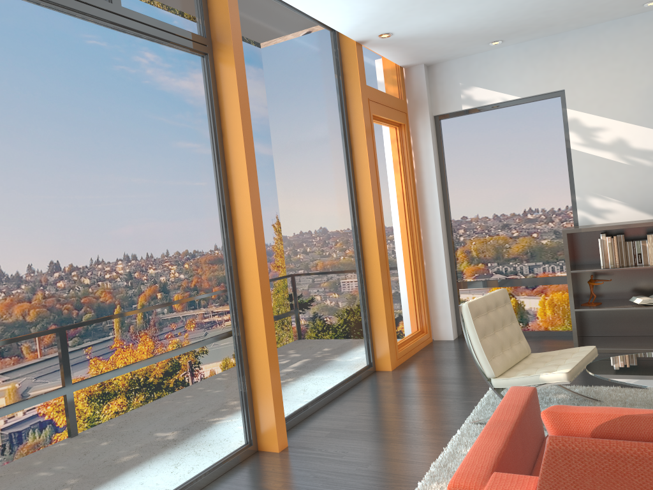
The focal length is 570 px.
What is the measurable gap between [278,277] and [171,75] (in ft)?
5.28

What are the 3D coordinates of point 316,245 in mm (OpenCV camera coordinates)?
(-83, 44, 4741)

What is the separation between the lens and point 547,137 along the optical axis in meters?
6.01

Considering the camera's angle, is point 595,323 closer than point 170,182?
No

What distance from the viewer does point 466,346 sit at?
239 inches

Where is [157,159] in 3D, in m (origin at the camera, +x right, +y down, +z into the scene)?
(-0.97, -0.46, 3.24)

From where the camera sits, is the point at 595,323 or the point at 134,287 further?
the point at 595,323

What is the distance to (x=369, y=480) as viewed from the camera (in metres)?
3.13

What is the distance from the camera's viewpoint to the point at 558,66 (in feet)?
19.1

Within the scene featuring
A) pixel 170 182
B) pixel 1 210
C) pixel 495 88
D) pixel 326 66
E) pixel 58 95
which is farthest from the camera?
pixel 495 88

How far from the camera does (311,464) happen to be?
3.43 m

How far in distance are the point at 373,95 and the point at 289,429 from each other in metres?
3.28

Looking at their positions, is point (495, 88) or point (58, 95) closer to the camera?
point (58, 95)

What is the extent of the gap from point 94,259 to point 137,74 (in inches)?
42.7

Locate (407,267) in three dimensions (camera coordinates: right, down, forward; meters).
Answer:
(0.90, 0.30, 6.28)

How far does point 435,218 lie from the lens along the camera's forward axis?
21.1ft

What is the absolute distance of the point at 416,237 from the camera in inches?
252

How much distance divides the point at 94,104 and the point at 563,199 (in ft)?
15.8

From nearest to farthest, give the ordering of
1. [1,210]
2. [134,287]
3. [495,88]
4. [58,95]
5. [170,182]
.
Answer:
[1,210] < [58,95] < [134,287] < [170,182] < [495,88]

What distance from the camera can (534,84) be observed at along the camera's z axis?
5.96m

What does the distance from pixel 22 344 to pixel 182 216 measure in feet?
3.91

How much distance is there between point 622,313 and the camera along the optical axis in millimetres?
5578

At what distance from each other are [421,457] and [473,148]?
13.0 feet
